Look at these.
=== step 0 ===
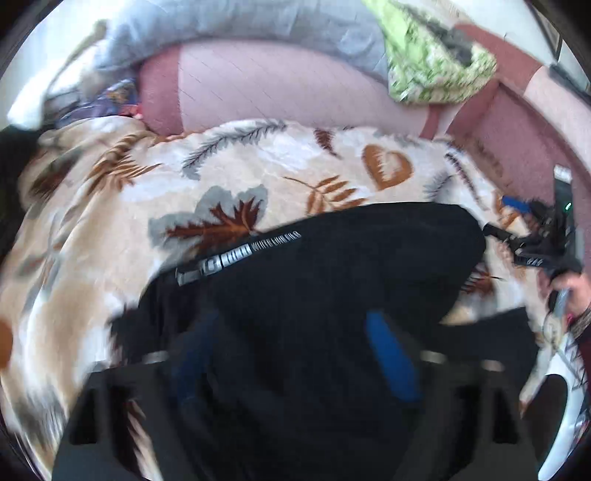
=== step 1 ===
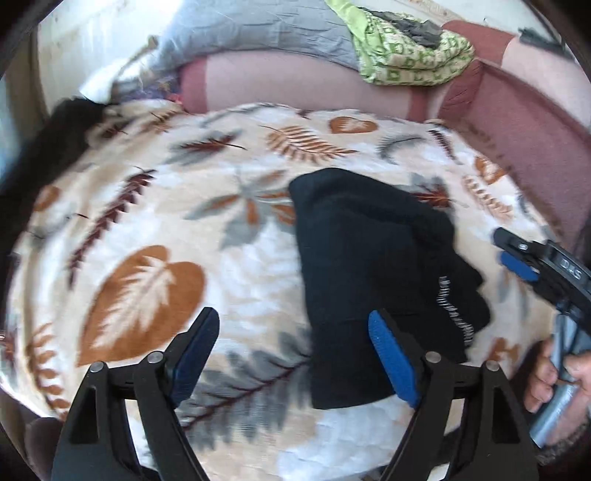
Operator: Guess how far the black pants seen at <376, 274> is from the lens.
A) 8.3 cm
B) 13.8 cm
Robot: B) 13.8 cm
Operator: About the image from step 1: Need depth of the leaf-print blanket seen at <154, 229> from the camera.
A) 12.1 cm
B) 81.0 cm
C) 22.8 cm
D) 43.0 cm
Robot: C) 22.8 cm
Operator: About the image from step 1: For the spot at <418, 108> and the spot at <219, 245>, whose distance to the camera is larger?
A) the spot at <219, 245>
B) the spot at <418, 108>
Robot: B) the spot at <418, 108>
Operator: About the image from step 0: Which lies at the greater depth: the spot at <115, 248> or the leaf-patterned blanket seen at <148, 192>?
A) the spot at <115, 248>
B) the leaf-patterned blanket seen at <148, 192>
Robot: B) the leaf-patterned blanket seen at <148, 192>
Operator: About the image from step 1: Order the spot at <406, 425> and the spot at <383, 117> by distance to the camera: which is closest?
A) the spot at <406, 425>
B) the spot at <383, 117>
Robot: A) the spot at <406, 425>
